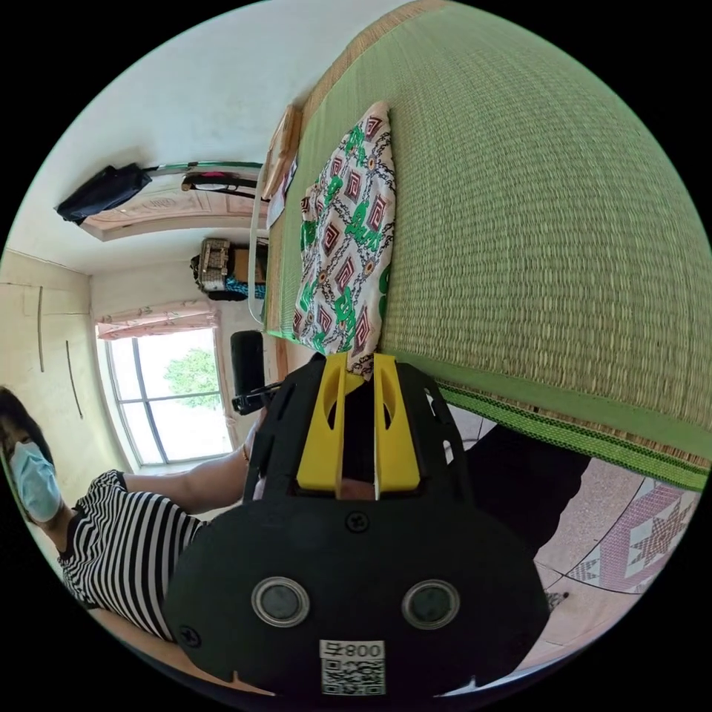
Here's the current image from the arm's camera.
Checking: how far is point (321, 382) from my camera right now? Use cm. ~9.7 cm
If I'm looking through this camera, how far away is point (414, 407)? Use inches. ~3.3 in
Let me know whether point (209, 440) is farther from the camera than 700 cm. no
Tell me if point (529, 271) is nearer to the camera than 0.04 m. no
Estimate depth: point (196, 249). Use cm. ~190.3 cm
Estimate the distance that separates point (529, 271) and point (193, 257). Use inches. ~119.8 in
